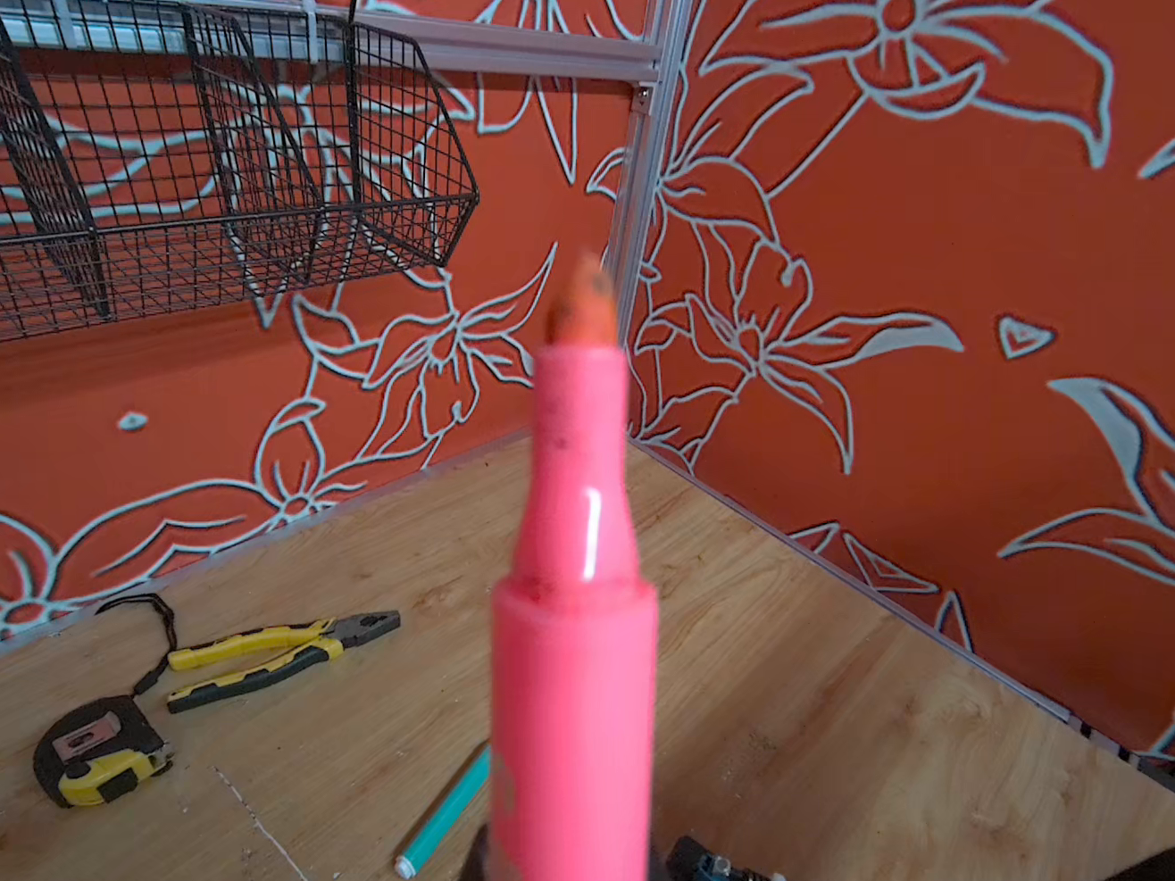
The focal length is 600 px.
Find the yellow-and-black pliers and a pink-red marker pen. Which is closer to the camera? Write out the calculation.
Yellow-and-black pliers: pixel (311, 644), depth ≈ 48.6 cm
Pink-red marker pen: pixel (572, 602), depth ≈ 5.4 cm
Depths: 5.4 < 48.6
Closer: pink-red marker pen
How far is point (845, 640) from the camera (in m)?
0.582
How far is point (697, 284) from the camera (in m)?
0.744
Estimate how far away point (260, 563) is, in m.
0.570
